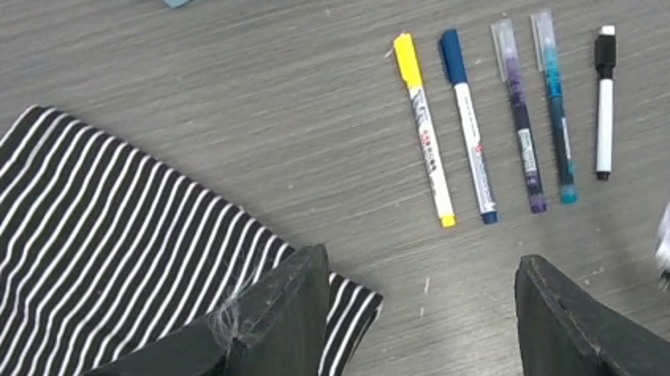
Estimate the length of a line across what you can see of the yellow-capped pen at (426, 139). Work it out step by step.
Physical size ≈ 13.8 cm
Edges: (400, 36), (448, 225)
Size in the image = sqrt((448 - 400)^2 + (225 - 36)^2) = 195 px
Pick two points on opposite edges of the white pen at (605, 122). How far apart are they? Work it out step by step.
Physical size ≈ 11.1 cm
Edges: (605, 26), (605, 180)
Size in the image = 180 - 26 = 154 px
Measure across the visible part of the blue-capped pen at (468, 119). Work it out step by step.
Physical size ≈ 13.9 cm
Edges: (446, 32), (494, 223)
Size in the image = sqrt((494 - 446)^2 + (223 - 32)^2) = 197 px
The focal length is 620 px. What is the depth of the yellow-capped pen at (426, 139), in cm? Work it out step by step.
Depth = focal length * physical size / size in the image = 620 * 13.8 / 195 = 43.9 cm
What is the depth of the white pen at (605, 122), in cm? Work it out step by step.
Depth = focal length * physical size / size in the image = 620 * 11.1 / 154 = 44.7 cm
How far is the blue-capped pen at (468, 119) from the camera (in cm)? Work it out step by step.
Depth = focal length * physical size / size in the image = 620 * 13.9 / 197 = 43.7 cm
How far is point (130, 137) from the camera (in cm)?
43.6
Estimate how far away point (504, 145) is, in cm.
43.5
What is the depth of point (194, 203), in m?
0.410
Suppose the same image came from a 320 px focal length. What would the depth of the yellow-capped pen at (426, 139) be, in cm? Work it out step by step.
Depth = focal length * physical size / size in the image = 320 * 13.8 / 195 = 22.6 cm
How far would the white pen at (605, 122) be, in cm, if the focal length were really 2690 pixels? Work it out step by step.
Depth = focal length * physical size / size in the image = 2690 * 11.1 / 154 = 193.9 cm
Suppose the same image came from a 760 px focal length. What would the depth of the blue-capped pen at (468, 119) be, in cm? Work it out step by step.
Depth = focal length * physical size / size in the image = 760 * 13.9 / 197 = 53.6 cm
